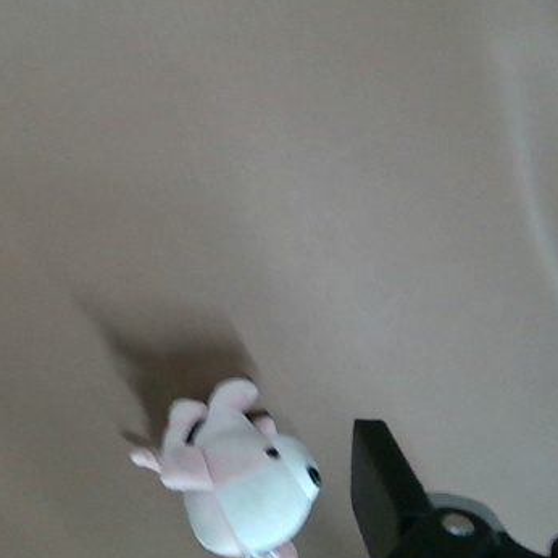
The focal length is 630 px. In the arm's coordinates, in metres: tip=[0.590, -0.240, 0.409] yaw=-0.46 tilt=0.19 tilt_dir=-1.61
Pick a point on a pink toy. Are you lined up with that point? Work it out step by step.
Pink toy: at (247, 479)
Going straight down, the gripper lands at: (159, 177)
Error right in the picture ≈ 0.061 m
Error up in the picture ≈ -0.229 m
Picture right, in the arm's axes = (cos(yaw), sin(yaw)) = (cos(-0.46), sin(-0.46)) = (0.896, -0.444)
Picture up, in the arm's axes = (-sin(yaw), cos(yaw)) = (0.444, 0.896)
Move = error right · picture right + error up · picture up = 0.061 · (0.896, -0.444) + (-0.229) · (0.444, 0.896) = (-0.047, -0.232) m
Target = tip + move = (0.590, -0.240) + (-0.047, -0.232) = (0.543, -0.472) m
Distance to move = √((-0.047)² + (-0.232)²) = 0.237 m
Lined up (within 0.02 m)? 0.237 ≥ 0.02, so no
